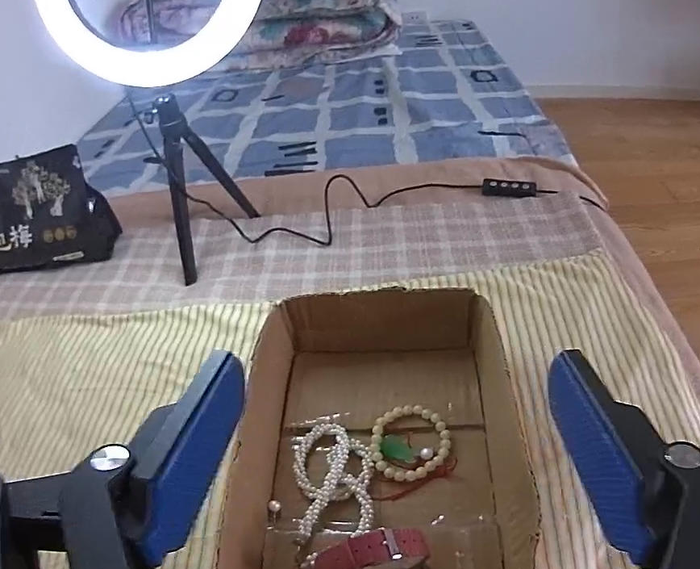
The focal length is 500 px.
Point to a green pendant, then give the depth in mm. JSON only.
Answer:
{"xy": [397, 449], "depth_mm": 347}

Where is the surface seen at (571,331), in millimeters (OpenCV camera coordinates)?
(193, 45, 405)

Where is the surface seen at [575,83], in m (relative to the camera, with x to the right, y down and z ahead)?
(0.823, -0.726, 1.578)

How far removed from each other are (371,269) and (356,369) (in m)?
0.141

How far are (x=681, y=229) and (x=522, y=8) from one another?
94.7 cm

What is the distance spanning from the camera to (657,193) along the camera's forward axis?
111.0cm

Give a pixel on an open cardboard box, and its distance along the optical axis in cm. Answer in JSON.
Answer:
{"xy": [489, 335], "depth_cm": 35.8}

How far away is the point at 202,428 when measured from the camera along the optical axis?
9.7 cm

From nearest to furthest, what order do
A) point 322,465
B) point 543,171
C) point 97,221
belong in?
point 322,465 → point 97,221 → point 543,171

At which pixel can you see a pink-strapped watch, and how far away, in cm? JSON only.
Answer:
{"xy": [376, 552], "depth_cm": 23.9}

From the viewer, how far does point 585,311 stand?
16.46 inches

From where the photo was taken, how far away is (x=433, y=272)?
502 millimetres

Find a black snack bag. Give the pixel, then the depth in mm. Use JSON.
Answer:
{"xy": [33, 209], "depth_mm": 545}

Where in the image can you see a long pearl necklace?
(330, 468)

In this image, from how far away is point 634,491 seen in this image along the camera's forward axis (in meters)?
0.068

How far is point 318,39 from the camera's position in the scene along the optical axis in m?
1.116

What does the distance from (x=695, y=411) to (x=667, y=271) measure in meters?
0.709

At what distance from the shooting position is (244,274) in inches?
20.96

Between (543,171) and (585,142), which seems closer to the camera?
(543,171)

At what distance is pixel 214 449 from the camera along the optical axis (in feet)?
0.334

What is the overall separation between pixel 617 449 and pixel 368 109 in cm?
89.5

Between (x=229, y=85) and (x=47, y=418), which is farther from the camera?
(x=229, y=85)
